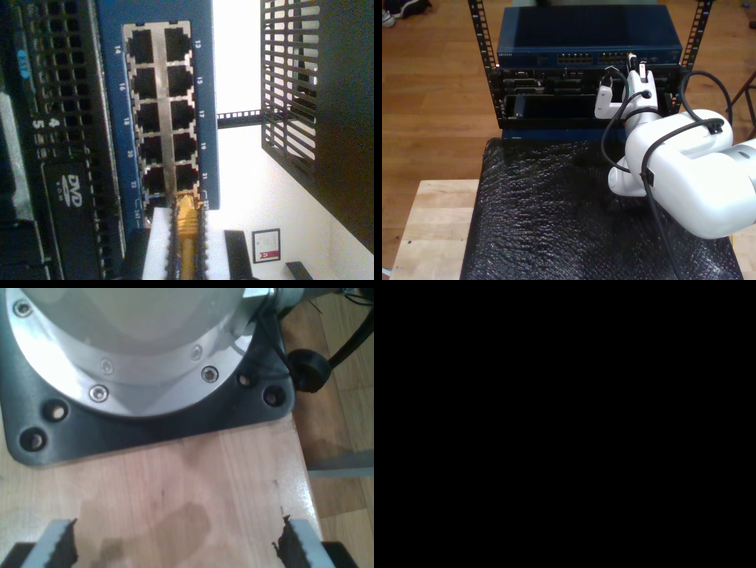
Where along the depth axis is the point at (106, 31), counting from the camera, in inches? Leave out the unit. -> 5.3
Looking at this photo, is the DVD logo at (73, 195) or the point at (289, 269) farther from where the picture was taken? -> point at (289, 269)
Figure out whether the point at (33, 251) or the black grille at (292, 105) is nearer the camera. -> point at (33, 251)
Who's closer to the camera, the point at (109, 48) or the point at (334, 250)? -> point at (109, 48)
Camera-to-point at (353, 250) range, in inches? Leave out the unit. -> 109.7
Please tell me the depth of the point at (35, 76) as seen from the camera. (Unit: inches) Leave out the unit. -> 4.9
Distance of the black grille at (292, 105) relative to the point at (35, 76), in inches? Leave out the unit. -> 14.9
